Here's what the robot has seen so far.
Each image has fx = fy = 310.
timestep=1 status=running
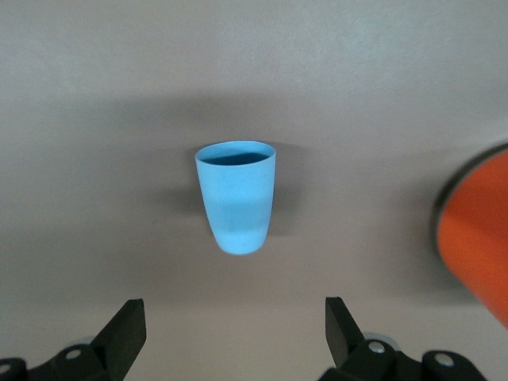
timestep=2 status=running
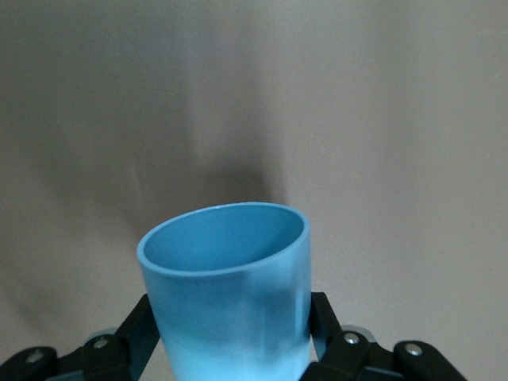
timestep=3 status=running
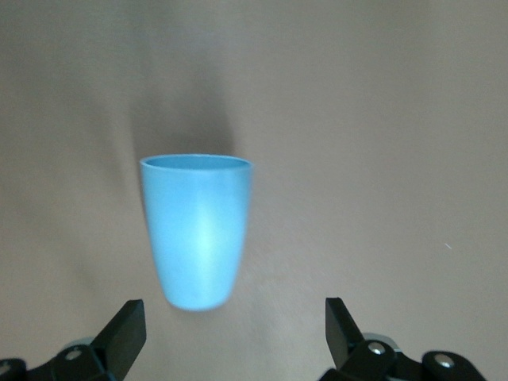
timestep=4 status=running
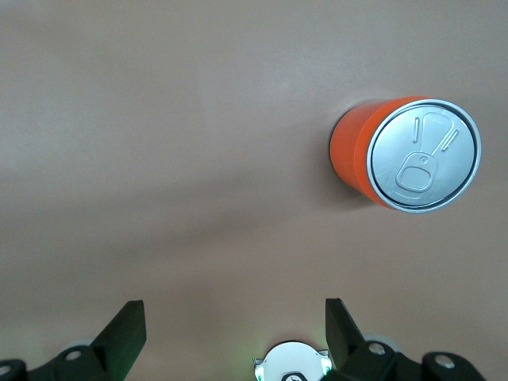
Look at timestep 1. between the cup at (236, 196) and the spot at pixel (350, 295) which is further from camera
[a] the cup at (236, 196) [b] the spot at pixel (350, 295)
b

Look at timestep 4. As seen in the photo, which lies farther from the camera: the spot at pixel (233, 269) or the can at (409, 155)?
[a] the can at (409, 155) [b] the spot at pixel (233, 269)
b

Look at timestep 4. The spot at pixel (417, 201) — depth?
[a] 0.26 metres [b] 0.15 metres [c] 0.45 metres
c

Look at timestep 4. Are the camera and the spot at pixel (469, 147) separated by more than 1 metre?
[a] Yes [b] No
b

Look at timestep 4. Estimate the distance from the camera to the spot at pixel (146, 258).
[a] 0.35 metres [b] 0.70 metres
b

